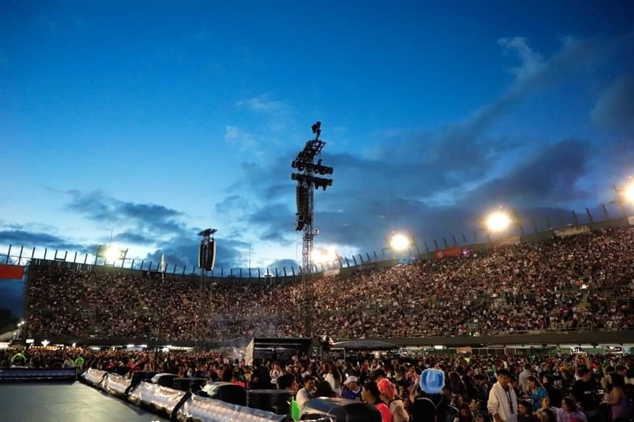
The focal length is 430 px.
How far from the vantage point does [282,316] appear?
2083 inches

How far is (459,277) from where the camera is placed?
43375mm

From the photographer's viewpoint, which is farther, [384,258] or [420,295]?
[384,258]

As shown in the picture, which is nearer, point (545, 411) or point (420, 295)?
point (545, 411)

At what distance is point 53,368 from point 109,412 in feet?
49.6

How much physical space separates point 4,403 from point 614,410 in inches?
587

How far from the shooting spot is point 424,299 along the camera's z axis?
42.4 meters

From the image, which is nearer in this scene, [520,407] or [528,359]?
[520,407]

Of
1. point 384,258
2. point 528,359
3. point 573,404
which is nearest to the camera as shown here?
point 573,404

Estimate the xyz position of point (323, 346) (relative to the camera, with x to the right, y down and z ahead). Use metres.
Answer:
(0.40, 7.76, 24.70)

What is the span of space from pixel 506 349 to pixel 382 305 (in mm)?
15683

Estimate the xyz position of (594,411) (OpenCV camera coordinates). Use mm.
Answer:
(4244, 3071, 6621)

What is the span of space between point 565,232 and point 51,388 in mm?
42855

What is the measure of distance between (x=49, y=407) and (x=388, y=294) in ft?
125

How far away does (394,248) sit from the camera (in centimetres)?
5591

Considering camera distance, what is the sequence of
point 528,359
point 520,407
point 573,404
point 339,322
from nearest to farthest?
point 573,404 → point 520,407 → point 528,359 → point 339,322

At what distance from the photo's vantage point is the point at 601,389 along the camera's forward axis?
11.5 m

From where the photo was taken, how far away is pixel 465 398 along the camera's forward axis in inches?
314

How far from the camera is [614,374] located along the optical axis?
22.0 ft

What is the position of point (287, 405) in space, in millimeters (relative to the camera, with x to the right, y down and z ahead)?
(-525, 3477, 7727)

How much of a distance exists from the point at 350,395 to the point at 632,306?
29847mm

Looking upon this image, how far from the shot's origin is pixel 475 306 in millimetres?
38000

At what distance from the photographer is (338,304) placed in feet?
163
